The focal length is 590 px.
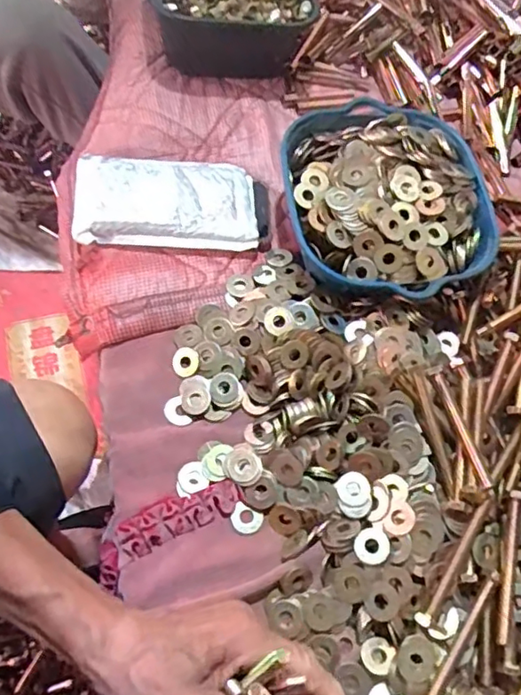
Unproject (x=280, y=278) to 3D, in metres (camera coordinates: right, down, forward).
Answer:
(0.018, -0.063, 0.530)

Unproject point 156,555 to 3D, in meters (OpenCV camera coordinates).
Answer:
(-0.077, 0.154, 0.443)

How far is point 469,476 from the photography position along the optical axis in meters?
0.44

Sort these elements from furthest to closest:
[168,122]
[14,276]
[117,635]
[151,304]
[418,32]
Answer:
[14,276] → [418,32] → [168,122] → [151,304] → [117,635]

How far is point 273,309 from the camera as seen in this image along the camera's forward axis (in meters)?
0.49

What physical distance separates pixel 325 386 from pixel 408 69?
1.353 feet

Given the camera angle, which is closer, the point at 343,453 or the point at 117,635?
the point at 117,635

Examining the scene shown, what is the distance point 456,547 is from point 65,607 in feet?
0.88

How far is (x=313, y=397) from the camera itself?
48.8 centimetres

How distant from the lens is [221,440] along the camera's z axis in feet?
1.58

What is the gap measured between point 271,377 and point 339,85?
365 millimetres

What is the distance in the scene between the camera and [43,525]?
0.42 meters

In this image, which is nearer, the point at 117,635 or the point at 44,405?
the point at 117,635

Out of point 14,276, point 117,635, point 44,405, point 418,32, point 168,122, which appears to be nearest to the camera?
point 117,635

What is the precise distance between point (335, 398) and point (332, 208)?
0.519ft

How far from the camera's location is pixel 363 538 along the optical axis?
1.440 ft

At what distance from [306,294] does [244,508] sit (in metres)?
0.18

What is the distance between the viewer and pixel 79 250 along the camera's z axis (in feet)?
1.67

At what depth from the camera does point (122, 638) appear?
35.0 centimetres

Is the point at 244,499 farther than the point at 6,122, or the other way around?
the point at 6,122

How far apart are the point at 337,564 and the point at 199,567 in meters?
0.10

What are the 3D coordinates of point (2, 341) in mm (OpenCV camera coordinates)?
(-422, -10, 953)

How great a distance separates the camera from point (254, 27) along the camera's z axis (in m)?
0.56
